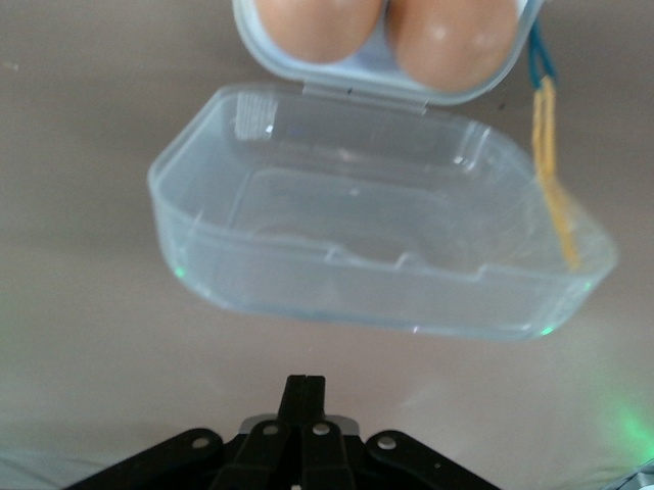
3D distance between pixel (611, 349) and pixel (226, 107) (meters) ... 0.357
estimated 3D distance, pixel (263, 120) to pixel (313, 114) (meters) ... 0.025
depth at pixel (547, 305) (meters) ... 0.263
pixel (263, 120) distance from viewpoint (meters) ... 0.196
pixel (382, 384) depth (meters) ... 0.364
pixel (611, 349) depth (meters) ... 0.333
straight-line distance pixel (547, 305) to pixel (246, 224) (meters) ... 0.203
